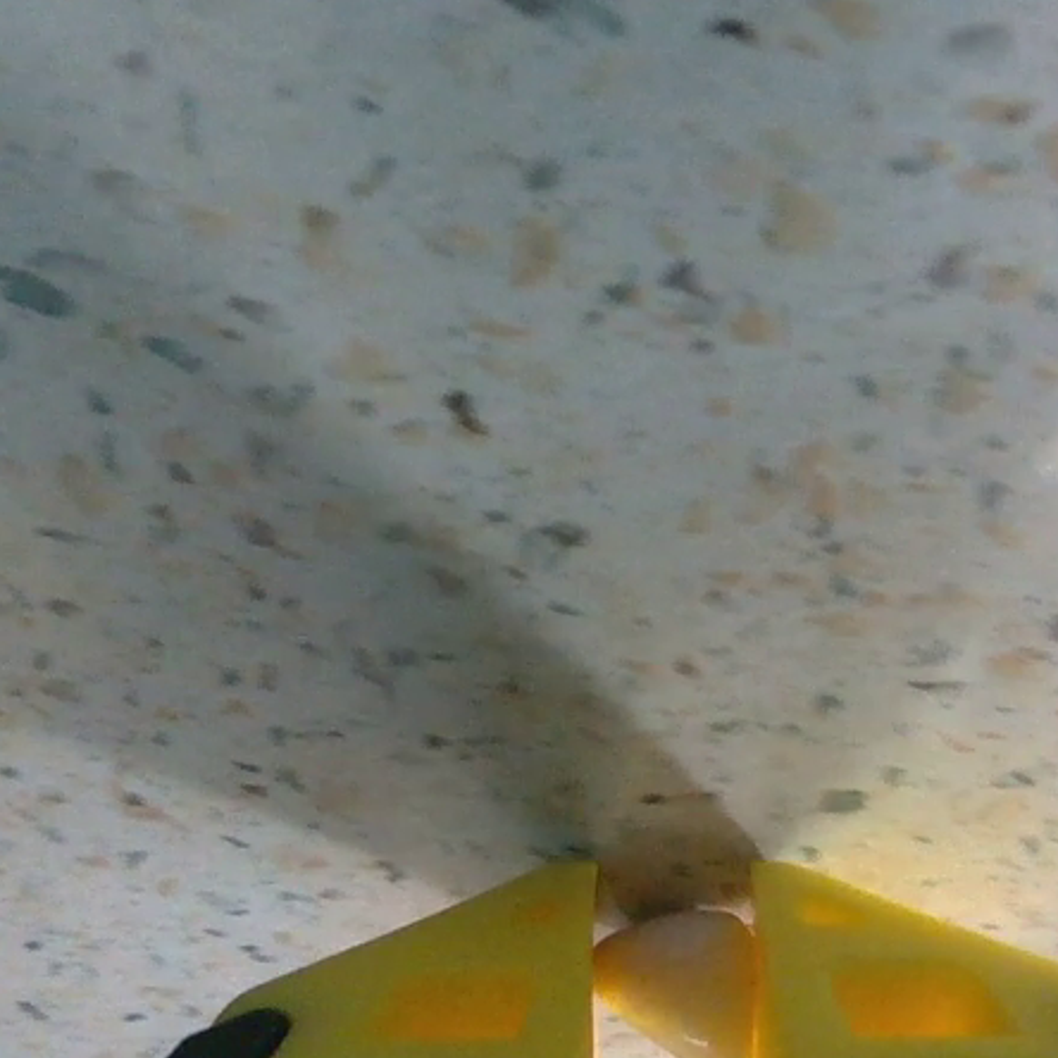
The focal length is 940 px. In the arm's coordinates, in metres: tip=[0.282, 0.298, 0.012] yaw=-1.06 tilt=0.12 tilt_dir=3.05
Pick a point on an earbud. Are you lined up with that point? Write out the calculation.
Earbud: pixel (673, 973)
Where the gripper would land: (677, 911)
Error right in the image ≈ 0.000 m
Error up in the image ≈ 0.000 m
Image right, in the arm's axes = (cos(yaw), sin(yaw)) = (cos(-1.06), sin(-1.06)) = (0.489, -0.872)
Image up, in the arm's axes = (-sin(yaw), cos(yaw)) = (0.872, 0.489)
Move = error right · image right + error up · image up = 0.000 · (0.489, -0.872) + 0.000 · (0.872, 0.489) = (0.000, 0.000) m
Goal = tip + move = (0.282, 0.298) + (0.000, 0.000) = (0.282, 0.298) m
Distance to move = √(0.000² + 0.000²) = 0.000 m
Lined up (within 0.02 m)? 0.000 < 0.02, so yes
